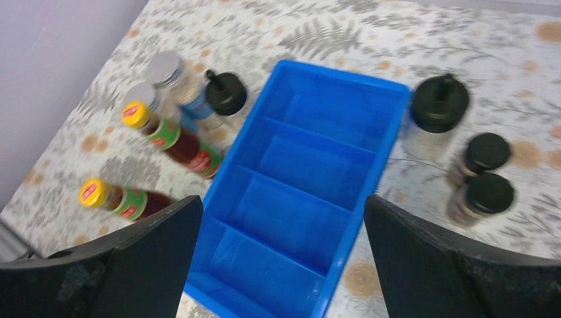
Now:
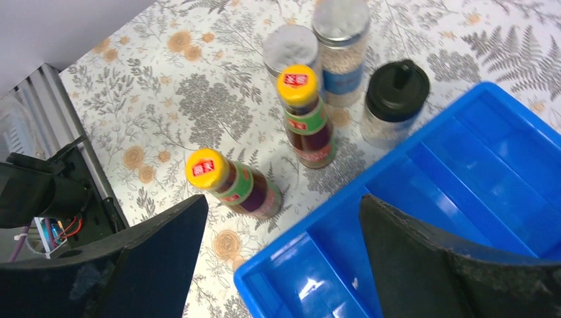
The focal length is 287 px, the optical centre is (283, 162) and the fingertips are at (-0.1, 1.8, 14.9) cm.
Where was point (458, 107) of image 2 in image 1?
[270, 85]
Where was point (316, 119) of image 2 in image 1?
[167, 132]
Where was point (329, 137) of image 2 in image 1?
[197, 144]
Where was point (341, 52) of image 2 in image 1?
[180, 87]
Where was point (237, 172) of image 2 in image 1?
[125, 190]
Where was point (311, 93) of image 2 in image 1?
[143, 114]
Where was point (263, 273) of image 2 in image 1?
[206, 272]
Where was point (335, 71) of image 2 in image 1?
[187, 102]
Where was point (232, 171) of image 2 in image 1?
[118, 189]
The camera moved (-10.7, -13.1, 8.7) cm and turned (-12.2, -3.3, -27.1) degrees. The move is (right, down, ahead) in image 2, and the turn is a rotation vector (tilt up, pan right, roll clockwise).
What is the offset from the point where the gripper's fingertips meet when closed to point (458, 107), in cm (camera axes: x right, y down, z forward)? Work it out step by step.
Match in image 1: (270, 85)
Lens distortion: small
Corrected for the turn = (270, 85) rotated by (12.2, 3.3, 27.1) degrees = (340, 23)
Parallax in x = 340 − 458 = -118 px
Pixels from centre = 340 − 283 = 57 px
Depth = (focal length × move right − pixels from centre × move ahead) ÷ parallax = (287 × (-10.7) − 57 × 8.7) ÷ (-118) = (-3070.9 − 495.9) ÷ (-118) = -3566.8 ÷ (-118) = 30.2 cm
Right of the camera ≈ 18.6 cm
Down from the camera ≈ -5.8 cm
Offset = (right, down, depth) − fingertips = (18.6, -5.8, 30.2) − (-0.1, 1.8, 14.9) = (18.7, -7.6, 15.3) cm
Between the fingers? no
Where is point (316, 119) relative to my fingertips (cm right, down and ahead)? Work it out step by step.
Match in image 1: (167, 132)
Lens distortion: small
Corrected for the turn = (167, 132) rotated by (12.2, 3.3, 27.1) degrees = (220, 22)
Parallax in y = 22 − 119 = -97 px
Pixels from centre = 22 − 162 = -140 px
Depth = (focal length × move down − pixels from centre × move ahead) ÷ parallax = (287 × (-13.1) − (-140) × 8.7) ÷ (-97) = (-3759.7 − (-1218)) ÷ (-97) = -2541.7 ÷ (-97) = 26.2 cm
Right of the camera = (x − centre x) × depth ÷ focal length = (316 − 283) × 26.2 ÷ 287 = 3.0 cm
Down from the camera = (y − centre y) × depth ÷ focal length = (119 − 162) × 26.2 ÷ 287 = -3.9 cm
Offset = (right, down, depth) − fingertips = (3.0, -3.9, 26.2) − (-0.1, 1.8, 14.9) = (3.1, -5.7, 11.3) cm
Between the fingers? no
